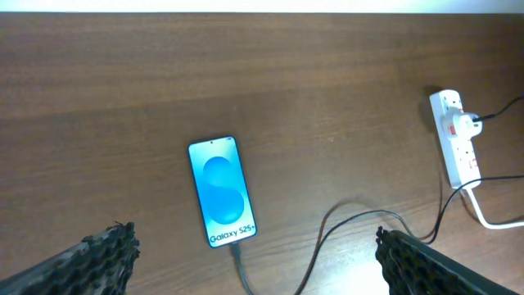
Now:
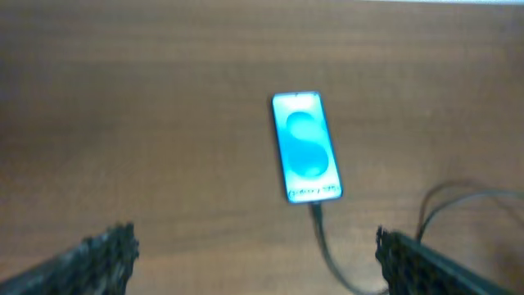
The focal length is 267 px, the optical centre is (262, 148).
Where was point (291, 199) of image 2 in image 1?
[212, 244]
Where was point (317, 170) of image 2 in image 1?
[234, 215]
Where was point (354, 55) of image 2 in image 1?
[267, 85]
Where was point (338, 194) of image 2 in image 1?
[253, 232]
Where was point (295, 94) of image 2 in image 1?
[211, 141]
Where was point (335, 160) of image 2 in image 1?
[249, 201]
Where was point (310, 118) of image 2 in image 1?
[226, 162]
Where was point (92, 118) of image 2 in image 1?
out of view
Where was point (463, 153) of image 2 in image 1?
[356, 174]
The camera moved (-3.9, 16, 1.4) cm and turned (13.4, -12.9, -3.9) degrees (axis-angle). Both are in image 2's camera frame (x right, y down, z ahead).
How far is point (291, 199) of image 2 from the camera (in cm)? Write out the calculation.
Same point in image 1: (212, 244)
Lens distortion: small
With the camera's turn undone = (212, 244) rotated by (-13.4, 12.9, 3.9) degrees = (261, 318)
Shift in y = 318 - 199 = 119 px
Pixels from centre = 318 - 148 = 170 px
Depth = (focal length × move down - pixels from centre × move ahead) / shift = (267 × 16 - 170 × 1.4) / 119 = (4272 - 238) / 119 = 4034 / 119 = 33.9 cm
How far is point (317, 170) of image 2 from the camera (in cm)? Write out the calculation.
Same point in image 1: (234, 215)
Lens distortion: small
With the camera's turn undone = (234, 215) rotated by (-13.4, 12.9, 3.9) degrees = (288, 287)
Shift in y = 287 - 170 = 117 px
Pixels from centre = 287 - 148 = 139 px
Depth = (focal length × move down - pixels from centre × move ahead) / shift = (267 × 16 - 139 × 1.4) / 117 = (4272 - 194.6) / 117 = 4077.4 / 117 = 34.8 cm
